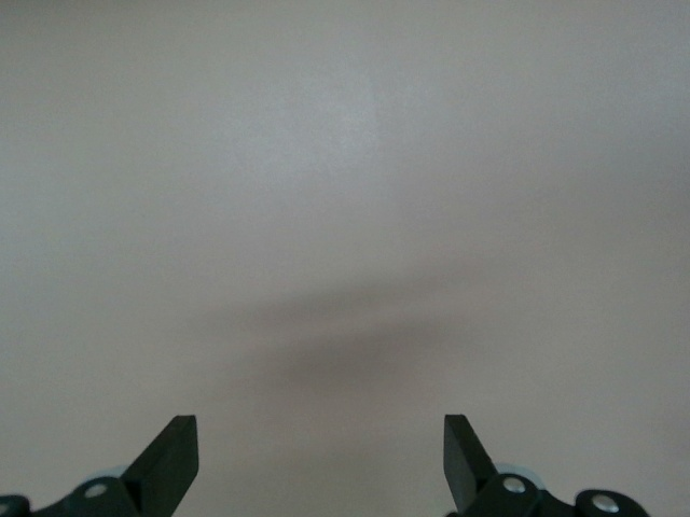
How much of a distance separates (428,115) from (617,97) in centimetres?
23.7

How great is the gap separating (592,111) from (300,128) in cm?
36.6

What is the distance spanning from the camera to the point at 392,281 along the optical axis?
1.808 feet

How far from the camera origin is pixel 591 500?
0.095 meters

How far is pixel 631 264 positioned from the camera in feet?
1.807

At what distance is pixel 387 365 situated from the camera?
57.1 centimetres

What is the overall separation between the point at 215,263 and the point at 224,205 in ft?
0.253

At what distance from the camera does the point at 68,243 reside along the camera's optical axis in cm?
53.7

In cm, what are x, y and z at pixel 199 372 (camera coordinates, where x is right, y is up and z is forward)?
(-20.3, -14.9, 56.9)

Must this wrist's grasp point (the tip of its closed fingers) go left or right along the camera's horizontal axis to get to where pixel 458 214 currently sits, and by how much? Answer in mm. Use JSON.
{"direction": "right", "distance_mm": 152}

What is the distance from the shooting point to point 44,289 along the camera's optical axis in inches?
21.52

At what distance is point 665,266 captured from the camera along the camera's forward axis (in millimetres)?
552

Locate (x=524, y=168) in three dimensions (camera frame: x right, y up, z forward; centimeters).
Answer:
(22.4, 12.0, 52.9)

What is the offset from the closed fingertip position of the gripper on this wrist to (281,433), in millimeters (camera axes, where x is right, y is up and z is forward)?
(-83, -178, 421)

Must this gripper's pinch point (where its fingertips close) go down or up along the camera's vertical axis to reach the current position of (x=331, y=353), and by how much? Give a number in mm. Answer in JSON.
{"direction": "down", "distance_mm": 61}

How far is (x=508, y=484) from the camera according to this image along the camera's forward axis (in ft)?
0.337

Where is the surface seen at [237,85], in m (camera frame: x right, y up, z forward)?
(-0.135, 0.217, 0.508)

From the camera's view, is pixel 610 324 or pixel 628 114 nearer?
pixel 628 114

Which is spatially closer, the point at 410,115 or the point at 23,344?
the point at 410,115

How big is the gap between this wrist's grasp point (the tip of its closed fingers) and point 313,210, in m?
0.394

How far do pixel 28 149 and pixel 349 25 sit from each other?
42.6 centimetres

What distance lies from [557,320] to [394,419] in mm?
262

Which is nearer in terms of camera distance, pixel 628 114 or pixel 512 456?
pixel 628 114

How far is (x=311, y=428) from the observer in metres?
0.585

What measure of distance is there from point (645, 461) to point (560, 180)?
42.9 cm
